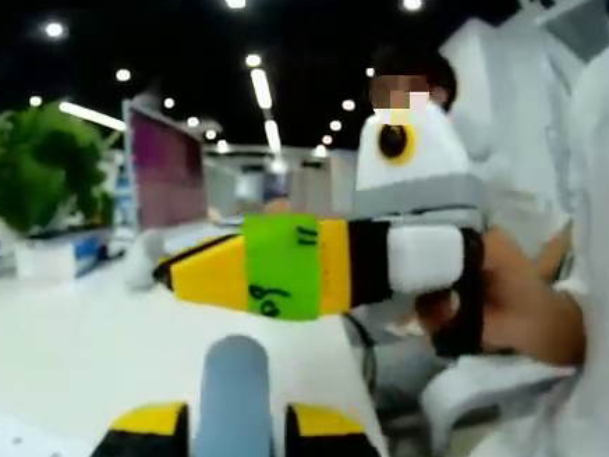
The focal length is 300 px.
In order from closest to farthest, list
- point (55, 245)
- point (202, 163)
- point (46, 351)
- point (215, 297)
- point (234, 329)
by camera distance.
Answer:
point (215, 297) → point (46, 351) → point (234, 329) → point (55, 245) → point (202, 163)

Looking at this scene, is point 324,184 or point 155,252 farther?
point 324,184

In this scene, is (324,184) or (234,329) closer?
(234,329)

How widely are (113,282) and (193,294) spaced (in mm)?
322

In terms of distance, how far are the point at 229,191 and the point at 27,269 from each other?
545.2cm

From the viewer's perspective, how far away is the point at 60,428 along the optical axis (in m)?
0.079

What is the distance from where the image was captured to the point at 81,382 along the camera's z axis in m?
0.118

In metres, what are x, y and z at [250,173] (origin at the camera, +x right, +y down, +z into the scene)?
(-1.009, -1.062, 5.571)

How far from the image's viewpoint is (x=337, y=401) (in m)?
0.145

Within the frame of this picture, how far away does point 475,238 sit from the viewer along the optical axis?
121 millimetres

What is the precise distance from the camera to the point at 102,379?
0.414 feet

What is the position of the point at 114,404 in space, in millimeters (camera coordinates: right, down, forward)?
(-94, 89, 109)

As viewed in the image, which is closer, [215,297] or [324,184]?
[215,297]

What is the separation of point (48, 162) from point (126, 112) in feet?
0.493

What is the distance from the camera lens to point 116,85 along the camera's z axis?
362.3 centimetres

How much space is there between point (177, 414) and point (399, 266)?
3.47 inches

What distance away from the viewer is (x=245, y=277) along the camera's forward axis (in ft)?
0.211

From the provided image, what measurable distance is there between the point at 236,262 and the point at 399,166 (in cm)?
11.3

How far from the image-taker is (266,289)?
0.215 feet

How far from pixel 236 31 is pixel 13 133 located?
3.432 metres

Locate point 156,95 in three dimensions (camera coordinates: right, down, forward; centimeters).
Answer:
(-86.7, -86.6, 156.4)

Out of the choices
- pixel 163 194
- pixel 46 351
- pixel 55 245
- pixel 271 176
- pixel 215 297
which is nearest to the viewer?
pixel 215 297

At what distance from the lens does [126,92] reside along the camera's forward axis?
12.757ft
